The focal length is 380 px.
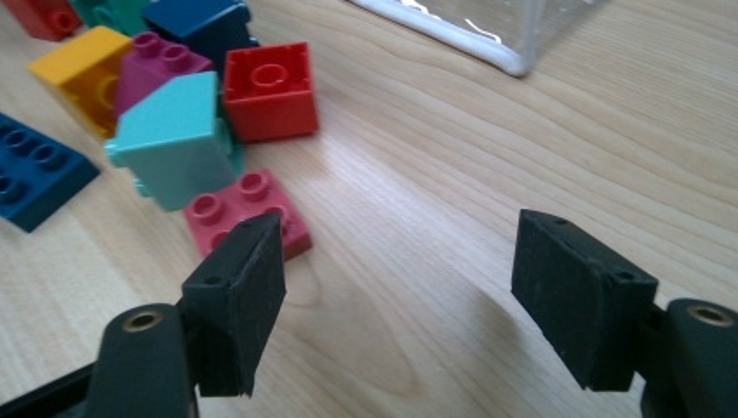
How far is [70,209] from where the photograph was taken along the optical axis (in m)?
0.137

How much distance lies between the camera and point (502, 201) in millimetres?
133

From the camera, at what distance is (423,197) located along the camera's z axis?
0.441 ft

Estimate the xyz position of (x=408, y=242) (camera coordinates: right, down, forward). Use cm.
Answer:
(1.3, 1.1, 12.5)

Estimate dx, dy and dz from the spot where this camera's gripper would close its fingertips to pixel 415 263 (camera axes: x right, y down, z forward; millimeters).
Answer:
(6, 11, 8)

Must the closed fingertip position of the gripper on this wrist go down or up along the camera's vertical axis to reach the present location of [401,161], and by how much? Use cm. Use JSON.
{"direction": "up", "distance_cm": 2.5}

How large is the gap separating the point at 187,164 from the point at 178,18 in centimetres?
7.0

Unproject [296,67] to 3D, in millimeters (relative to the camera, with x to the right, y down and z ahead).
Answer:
(-28, -56, 149)

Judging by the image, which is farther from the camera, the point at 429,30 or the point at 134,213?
the point at 429,30

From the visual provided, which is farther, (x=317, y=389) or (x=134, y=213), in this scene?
(x=134, y=213)

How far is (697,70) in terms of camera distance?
0.167 m

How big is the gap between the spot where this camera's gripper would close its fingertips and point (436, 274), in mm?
19

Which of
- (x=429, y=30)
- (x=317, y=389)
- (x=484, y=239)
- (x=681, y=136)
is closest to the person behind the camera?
(x=317, y=389)

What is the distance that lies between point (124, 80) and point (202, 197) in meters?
0.065

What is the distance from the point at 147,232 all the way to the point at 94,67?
0.213ft

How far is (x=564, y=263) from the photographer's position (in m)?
0.074

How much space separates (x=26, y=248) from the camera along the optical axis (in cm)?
12.9

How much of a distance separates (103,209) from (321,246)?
82mm

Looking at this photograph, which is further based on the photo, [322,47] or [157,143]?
[322,47]

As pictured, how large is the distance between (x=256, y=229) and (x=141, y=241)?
6.9 cm

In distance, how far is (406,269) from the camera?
11.9 cm

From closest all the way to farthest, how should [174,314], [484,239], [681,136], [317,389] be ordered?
1. [174,314]
2. [317,389]
3. [484,239]
4. [681,136]

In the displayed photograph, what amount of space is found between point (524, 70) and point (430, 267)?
0.104 meters

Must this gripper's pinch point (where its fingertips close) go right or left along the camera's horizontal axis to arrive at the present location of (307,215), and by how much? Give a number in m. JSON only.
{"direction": "left", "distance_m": 0.030}

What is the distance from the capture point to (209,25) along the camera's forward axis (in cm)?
14.6

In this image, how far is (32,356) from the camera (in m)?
0.108

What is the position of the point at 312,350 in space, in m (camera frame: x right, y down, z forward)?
(-0.016, 0.040, 0.106)
